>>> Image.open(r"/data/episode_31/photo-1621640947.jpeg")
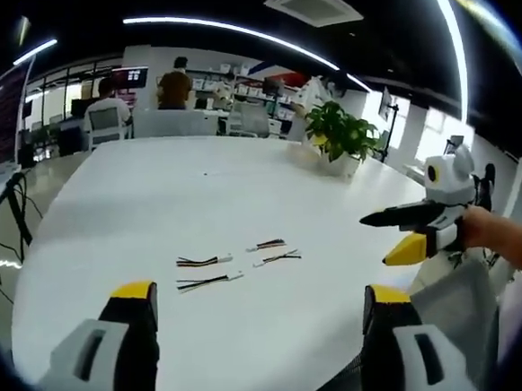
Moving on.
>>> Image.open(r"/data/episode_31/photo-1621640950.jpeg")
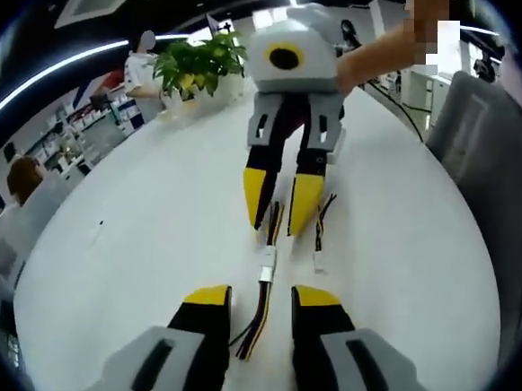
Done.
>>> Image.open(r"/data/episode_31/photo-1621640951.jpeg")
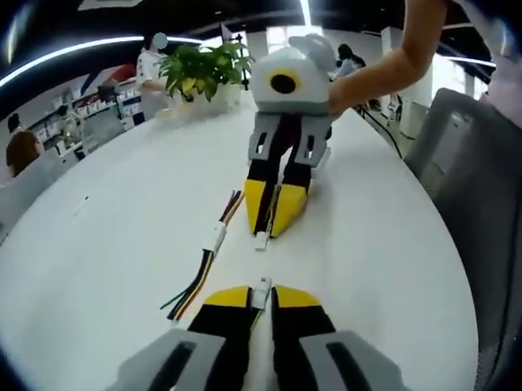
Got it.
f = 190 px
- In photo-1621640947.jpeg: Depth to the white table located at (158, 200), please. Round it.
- 41 cm
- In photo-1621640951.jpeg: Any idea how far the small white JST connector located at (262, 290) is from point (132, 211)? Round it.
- 21 cm
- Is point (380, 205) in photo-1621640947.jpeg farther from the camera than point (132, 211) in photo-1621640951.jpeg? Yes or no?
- yes
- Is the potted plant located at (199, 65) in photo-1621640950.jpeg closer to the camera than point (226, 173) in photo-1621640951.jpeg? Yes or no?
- no
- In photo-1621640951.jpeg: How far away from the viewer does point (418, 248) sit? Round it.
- 13 cm
